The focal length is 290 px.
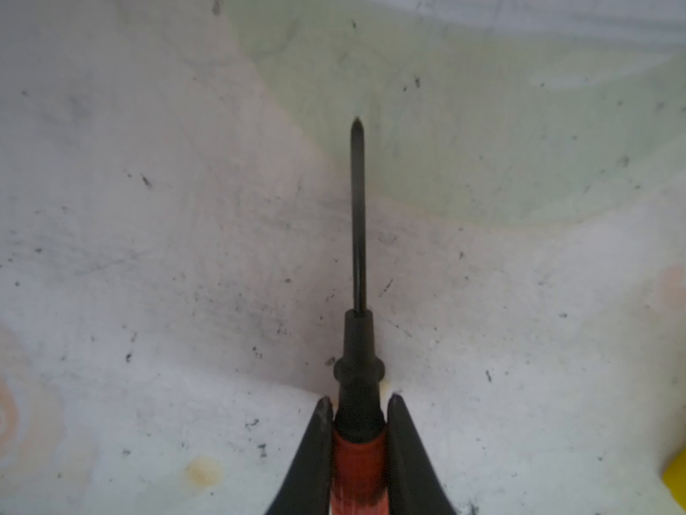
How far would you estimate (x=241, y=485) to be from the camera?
11.4 cm

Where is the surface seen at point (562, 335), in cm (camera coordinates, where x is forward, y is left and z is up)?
(10.1, -7.9, -2.6)

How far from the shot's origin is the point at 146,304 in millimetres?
100

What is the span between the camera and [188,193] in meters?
0.093

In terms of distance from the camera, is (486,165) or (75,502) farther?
(75,502)

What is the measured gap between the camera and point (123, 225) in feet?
0.313

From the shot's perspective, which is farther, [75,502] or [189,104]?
[75,502]

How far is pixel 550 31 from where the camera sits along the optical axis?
8.2cm

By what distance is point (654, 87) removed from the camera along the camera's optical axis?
3.32 inches

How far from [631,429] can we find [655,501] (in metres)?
0.037

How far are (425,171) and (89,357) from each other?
12.4 cm

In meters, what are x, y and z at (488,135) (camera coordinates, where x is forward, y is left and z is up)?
(0.088, -0.046, 0.036)

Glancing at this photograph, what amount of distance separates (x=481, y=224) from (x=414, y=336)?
0.138 feet

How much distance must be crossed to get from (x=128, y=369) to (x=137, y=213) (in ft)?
0.164

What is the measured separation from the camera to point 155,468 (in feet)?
0.370

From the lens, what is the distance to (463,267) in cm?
9.6

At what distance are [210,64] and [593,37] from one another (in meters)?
0.114

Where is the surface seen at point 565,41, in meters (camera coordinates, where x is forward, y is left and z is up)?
(0.082, -0.067, 0.061)

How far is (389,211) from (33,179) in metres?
0.107

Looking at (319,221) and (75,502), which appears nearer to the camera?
(319,221)

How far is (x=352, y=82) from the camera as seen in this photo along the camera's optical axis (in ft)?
0.283
